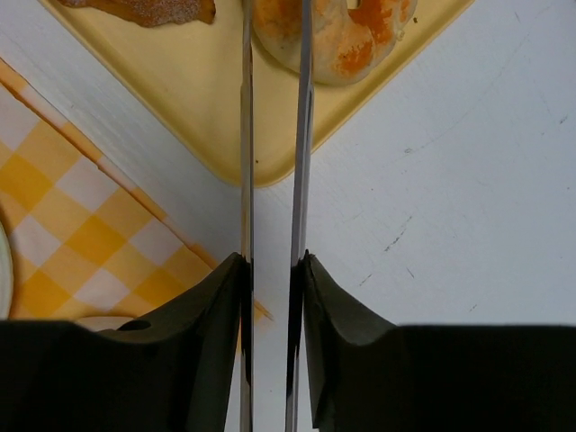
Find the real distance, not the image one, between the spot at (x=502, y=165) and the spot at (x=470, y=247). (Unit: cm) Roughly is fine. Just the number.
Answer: 7
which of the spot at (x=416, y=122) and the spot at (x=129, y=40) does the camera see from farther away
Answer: spot at (x=416, y=122)
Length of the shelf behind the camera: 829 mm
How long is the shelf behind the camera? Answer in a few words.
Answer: 829 mm
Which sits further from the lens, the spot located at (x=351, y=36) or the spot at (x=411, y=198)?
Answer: spot at (x=411, y=198)
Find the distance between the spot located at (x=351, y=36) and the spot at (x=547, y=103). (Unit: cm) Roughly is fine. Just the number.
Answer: 18
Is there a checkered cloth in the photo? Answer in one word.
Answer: Yes
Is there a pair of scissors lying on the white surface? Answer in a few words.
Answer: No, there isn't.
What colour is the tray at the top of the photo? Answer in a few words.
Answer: Pale yellow
